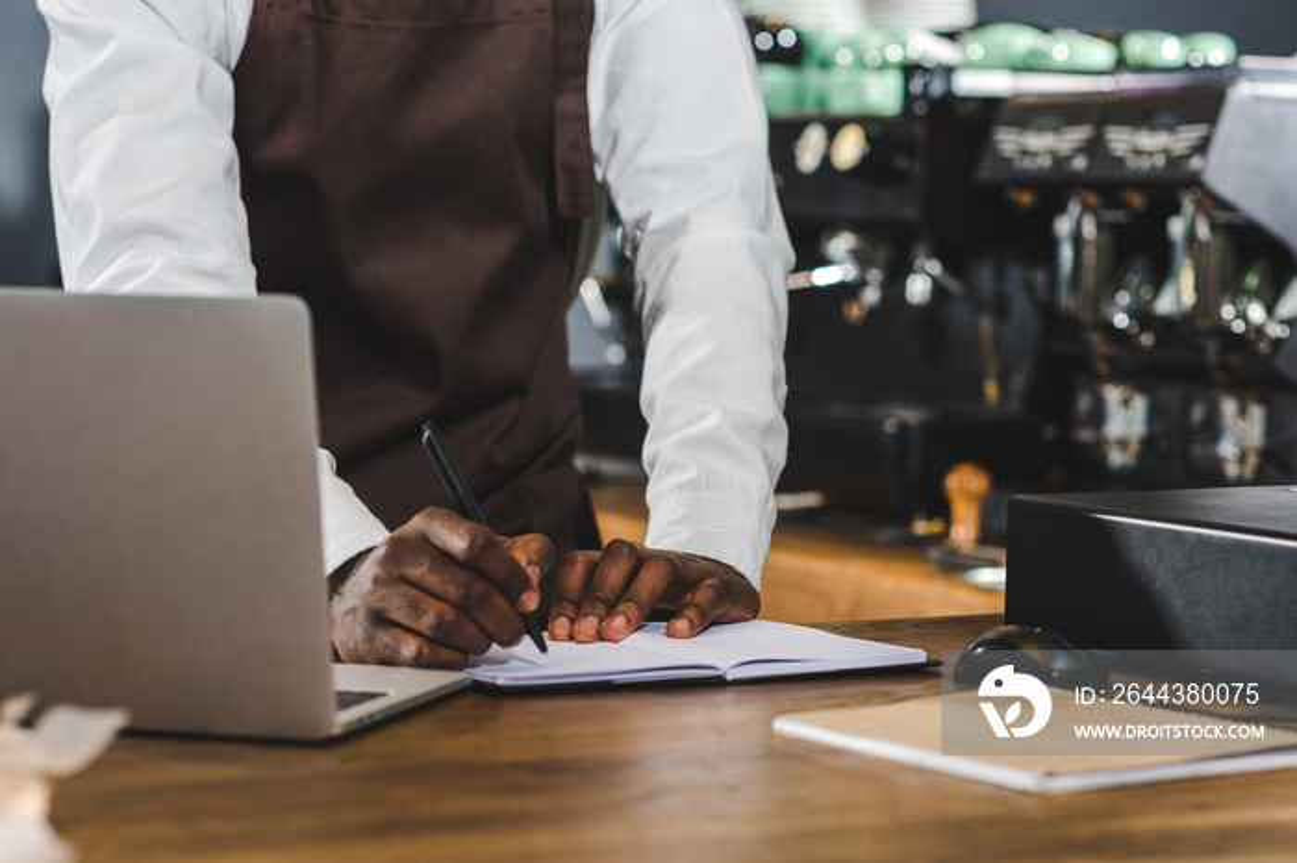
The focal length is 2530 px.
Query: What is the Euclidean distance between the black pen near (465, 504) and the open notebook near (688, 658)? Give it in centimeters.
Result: Around 16 centimeters.
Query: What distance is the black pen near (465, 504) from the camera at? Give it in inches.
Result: 53 inches from the camera.
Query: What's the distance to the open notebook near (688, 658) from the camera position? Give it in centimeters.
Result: I'd say 128 centimeters.
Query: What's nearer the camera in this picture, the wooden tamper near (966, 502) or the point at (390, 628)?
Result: Going with the point at (390, 628).
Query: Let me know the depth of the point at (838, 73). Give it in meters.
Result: Around 2.86 meters.
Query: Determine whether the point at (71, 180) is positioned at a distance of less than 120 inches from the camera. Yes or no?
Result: yes
